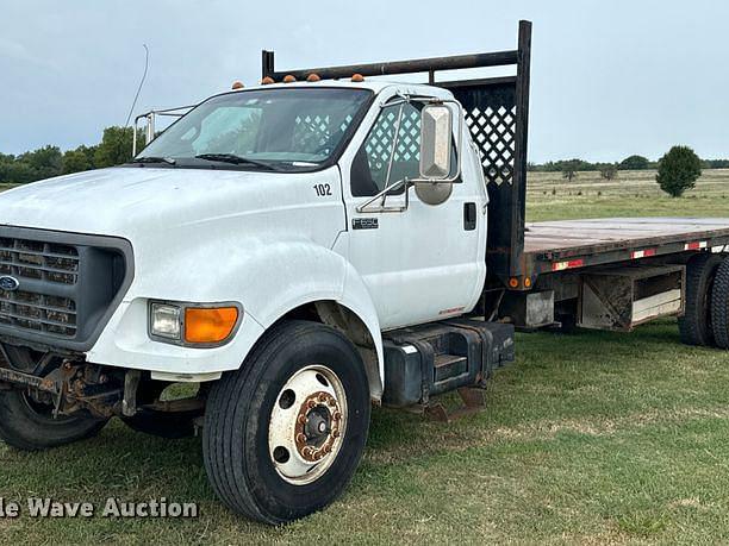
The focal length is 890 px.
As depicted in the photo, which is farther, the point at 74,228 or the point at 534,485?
the point at 534,485

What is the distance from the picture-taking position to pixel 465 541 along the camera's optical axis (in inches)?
166

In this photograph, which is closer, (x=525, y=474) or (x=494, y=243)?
(x=525, y=474)

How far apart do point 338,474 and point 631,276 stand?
400cm

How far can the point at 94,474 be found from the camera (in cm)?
514

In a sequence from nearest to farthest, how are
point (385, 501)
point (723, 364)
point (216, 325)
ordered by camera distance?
point (216, 325)
point (385, 501)
point (723, 364)

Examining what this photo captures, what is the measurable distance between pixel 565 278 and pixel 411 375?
9.60ft

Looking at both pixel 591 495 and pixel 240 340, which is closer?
pixel 240 340

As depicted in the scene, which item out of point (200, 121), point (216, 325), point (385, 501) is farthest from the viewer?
point (200, 121)

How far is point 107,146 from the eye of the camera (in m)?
6.44

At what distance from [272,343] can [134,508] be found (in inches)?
47.4

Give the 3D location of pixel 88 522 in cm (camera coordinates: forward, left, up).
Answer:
(443, 136, -124)

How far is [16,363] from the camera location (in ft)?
15.3

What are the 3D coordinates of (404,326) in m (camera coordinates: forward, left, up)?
(5.51, -0.25, -0.33)

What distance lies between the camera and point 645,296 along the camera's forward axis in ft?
26.3

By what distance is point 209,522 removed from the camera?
4.43 meters

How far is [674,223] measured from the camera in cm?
1008

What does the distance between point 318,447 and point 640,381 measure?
3.99 m

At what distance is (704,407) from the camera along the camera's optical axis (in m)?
6.69

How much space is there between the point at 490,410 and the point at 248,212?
2941 mm

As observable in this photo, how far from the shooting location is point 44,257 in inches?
162

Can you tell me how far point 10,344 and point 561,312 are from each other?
16.3 feet

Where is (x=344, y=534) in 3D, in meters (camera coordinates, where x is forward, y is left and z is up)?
(4.27, 0.09, -1.25)
